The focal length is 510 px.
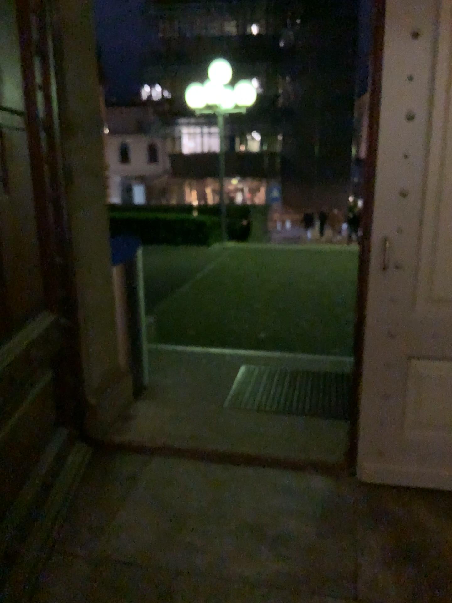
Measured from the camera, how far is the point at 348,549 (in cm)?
205

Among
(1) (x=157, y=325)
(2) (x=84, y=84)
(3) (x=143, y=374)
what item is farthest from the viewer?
(1) (x=157, y=325)

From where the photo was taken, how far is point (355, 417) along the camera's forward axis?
8.04 feet

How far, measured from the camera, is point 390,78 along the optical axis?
6.72ft

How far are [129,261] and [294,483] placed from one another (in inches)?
67.0

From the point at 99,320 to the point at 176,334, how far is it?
176 centimetres

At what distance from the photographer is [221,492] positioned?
7.89 feet

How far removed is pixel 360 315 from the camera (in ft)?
7.67

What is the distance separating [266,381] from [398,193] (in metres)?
1.82

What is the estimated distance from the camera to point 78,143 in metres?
2.62

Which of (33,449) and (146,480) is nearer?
(33,449)

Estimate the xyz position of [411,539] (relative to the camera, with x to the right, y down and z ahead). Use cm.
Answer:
(77, 100, 210)

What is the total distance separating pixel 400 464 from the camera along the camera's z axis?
2432 mm

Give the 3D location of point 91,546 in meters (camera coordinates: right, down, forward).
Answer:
(-0.54, 1.02, 2.07)

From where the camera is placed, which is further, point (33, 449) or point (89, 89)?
point (89, 89)

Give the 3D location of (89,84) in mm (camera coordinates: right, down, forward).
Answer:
(-702, -1087, 2645)

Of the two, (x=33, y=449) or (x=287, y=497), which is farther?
(x=287, y=497)

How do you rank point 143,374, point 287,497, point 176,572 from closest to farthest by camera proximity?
1. point 176,572
2. point 287,497
3. point 143,374

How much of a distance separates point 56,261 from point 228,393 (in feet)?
5.14

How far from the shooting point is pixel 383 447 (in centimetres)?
244

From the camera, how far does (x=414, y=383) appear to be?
2.34m

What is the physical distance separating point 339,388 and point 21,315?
222 centimetres

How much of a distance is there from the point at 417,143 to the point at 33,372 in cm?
180
